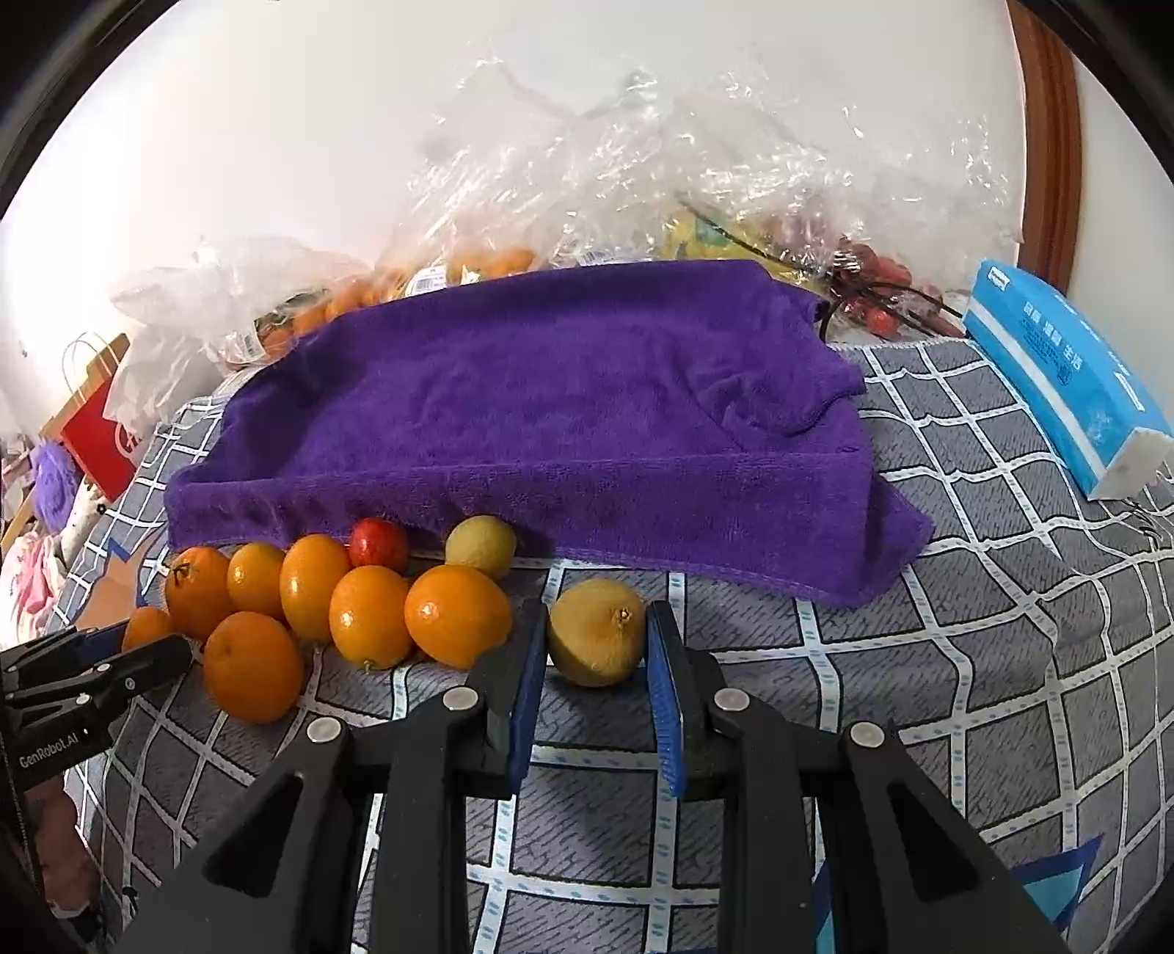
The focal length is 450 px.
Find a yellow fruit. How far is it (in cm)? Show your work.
Position in the image: (596, 621)
Edge pixels: (597, 577), (597, 686)
Apparent size = 686 − 577 = 109 px
Actual size ≈ 2.8 cm
Depth = focal length × actual size ÷ apparent size = 450 × 2.8 ÷ 109 = 11.6 cm
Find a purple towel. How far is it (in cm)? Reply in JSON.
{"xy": [666, 415], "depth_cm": 20.3}
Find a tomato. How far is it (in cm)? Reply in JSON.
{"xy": [376, 541], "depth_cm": 15.1}
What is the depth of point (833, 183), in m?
0.220
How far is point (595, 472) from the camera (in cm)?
14.0
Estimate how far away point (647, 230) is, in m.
0.292
